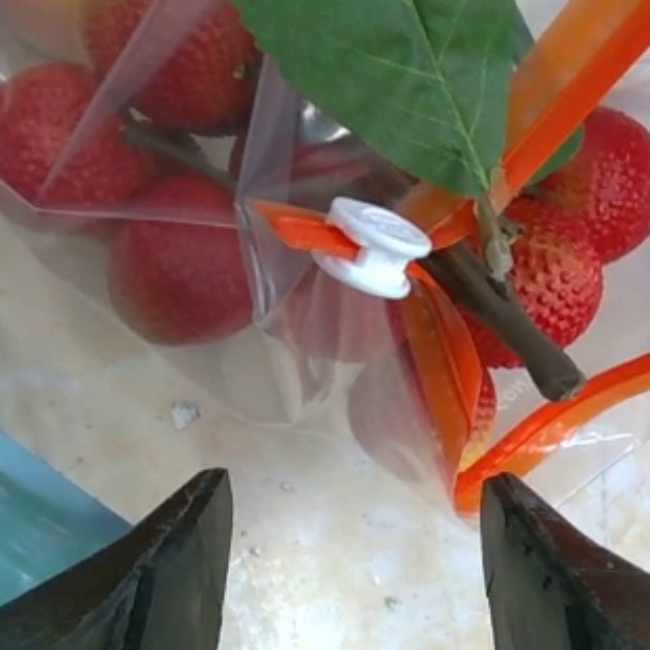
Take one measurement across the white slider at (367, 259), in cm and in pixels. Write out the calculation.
Physical size ≈ 1.2 cm
Edge pixels: (356, 288), (387, 210)
Size in pixels = √((387 − 356)² + (288 − 210)²) = 84 px
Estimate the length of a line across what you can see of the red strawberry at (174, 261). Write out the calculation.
Physical size ≈ 3.4 cm
Edge pixels: (159, 181), (189, 342)
Size in pixels = √((189 − 159)² + (342 − 181)²) = 164 px
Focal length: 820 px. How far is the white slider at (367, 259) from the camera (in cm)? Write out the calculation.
Distance from the camera = focal length × physical size / size in pixels = 820 × 1.2 / 84 = 11.7 cm
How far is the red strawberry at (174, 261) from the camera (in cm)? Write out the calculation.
Distance from the camera = focal length × physical size / size in pixels = 820 × 3.4 / 164 = 17.0 cm
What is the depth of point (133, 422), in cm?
23.6
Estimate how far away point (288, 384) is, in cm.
26.2
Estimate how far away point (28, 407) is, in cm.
22.3
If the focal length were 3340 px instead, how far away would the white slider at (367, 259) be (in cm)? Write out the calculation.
Distance from the camera = focal length × physical size / size in pixels = 3340 × 1.2 / 84 = 47.7 cm
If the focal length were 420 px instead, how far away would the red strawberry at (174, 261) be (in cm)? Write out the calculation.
Distance from the camera = focal length × physical size / size in pixels = 420 × 3.4 / 164 = 8.7 cm
